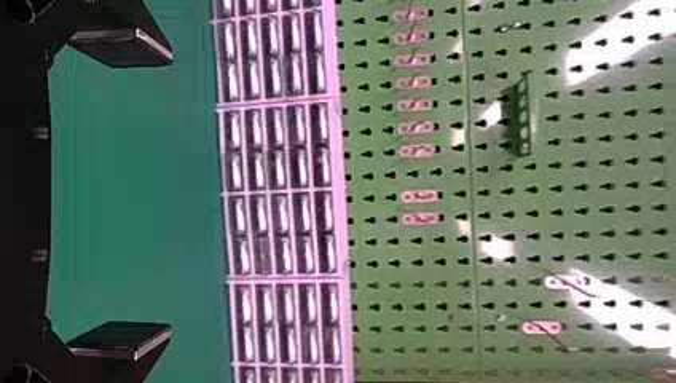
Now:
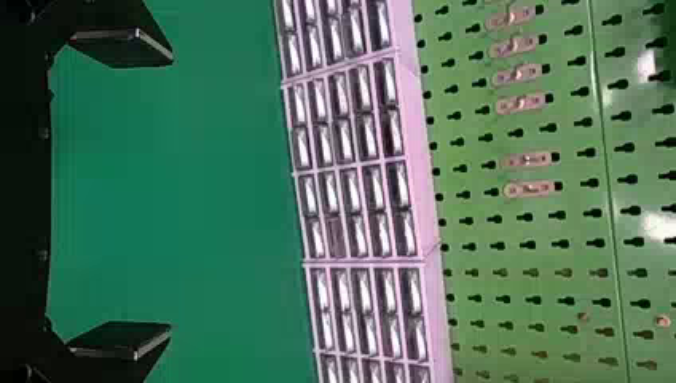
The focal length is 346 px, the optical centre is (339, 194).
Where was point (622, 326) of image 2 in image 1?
[477, 323]
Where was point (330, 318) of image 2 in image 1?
[252, 331]
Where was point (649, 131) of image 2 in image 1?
[498, 182]
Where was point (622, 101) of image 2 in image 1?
[483, 158]
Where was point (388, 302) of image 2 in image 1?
[309, 313]
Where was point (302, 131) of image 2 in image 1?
[236, 155]
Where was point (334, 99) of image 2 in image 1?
[270, 130]
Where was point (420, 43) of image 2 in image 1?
[342, 89]
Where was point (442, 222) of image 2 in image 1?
[351, 243]
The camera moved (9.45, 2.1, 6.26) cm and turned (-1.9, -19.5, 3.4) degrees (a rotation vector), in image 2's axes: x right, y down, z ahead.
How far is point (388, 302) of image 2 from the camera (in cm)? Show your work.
In image 1: (309, 313)
Lens distortion: small
With the camera's turn undone = (309, 313) rotated by (1.9, 19.5, -3.4) degrees = (435, 302)
Parallax in x = 435 - 388 = 47 px
Pixels from centre = 435 - 339 = 96 px
Depth = (focal length · move right - pixels from centre · move ahead) / parallax = (346 · 9.45 - 96 · 6.26) / 47 = (3269.7 - 600.96) / 47 = 2668.74 / 47 = 56.8 cm
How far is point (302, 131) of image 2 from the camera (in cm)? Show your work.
In image 1: (236, 155)
Lens distortion: small
With the camera's turn undone = (236, 155) rotated by (1.9, 19.5, -3.4) degrees = (354, 148)
Parallax in x = 354 - 302 = 52 px
Pixels from centre = 354 - 339 = 15 px
Depth = (focal length · move right - pixels from centre · move ahead) / parallax = (346 · 9.45 - 15 · 6.26) / 52 = (3269.7 - 93.9) / 52 = 3175.8 / 52 = 61.1 cm
